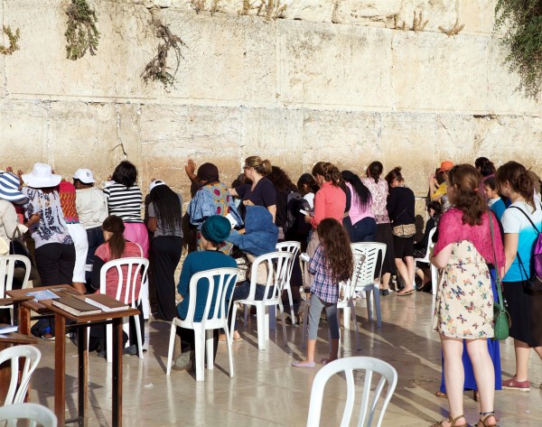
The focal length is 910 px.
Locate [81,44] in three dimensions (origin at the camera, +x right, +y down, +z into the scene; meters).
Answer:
(-1.98, -1.77, 9.55)

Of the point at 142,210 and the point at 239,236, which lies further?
the point at 142,210

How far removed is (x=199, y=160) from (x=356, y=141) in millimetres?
2284

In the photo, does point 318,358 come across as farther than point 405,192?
No

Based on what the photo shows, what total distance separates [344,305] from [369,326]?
51.0 inches

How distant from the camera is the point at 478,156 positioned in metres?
12.6

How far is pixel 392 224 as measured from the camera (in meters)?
11.1

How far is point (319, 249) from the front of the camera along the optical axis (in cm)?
725

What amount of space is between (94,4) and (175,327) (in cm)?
417

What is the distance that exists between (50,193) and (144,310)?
153 cm

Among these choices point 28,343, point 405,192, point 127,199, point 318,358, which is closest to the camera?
point 28,343

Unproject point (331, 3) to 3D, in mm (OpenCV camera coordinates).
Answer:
(752, -2598, 11281)

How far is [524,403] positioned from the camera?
635 cm

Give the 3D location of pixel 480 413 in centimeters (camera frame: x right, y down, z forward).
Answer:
(132, 126, 576)

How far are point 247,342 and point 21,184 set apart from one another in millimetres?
2767

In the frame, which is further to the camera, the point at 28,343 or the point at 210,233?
the point at 210,233

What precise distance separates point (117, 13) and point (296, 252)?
3.23 metres

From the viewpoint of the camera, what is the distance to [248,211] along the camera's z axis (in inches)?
328

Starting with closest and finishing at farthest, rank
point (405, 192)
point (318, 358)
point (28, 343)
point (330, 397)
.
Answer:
point (28, 343) < point (330, 397) < point (318, 358) < point (405, 192)

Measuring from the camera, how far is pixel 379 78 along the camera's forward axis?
11695 mm

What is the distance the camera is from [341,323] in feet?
29.9

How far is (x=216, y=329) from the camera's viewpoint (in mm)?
7844

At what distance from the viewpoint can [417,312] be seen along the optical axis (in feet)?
32.4
